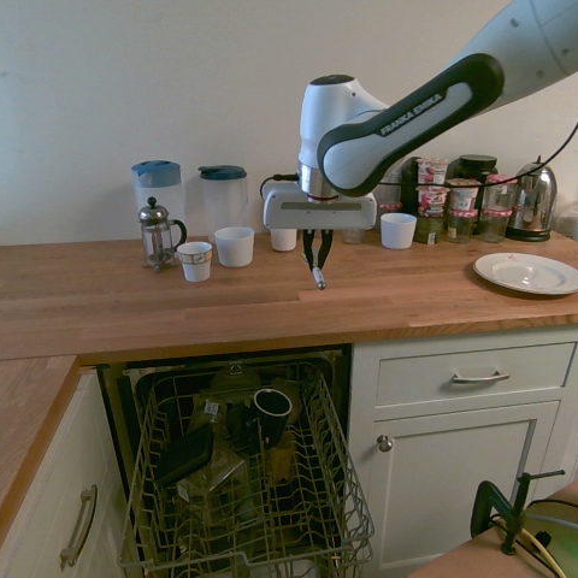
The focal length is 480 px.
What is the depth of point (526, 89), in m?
0.574
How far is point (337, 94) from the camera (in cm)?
71.7
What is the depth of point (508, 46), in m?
0.548
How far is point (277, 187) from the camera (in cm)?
83.9
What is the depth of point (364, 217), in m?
0.868
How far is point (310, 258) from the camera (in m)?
0.926
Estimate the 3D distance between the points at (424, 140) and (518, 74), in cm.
12.4
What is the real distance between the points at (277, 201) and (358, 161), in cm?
22.6
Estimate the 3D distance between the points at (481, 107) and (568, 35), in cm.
10.8
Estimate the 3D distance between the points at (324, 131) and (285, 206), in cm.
15.7
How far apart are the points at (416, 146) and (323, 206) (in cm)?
26.2
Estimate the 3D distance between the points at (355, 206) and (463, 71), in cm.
32.9
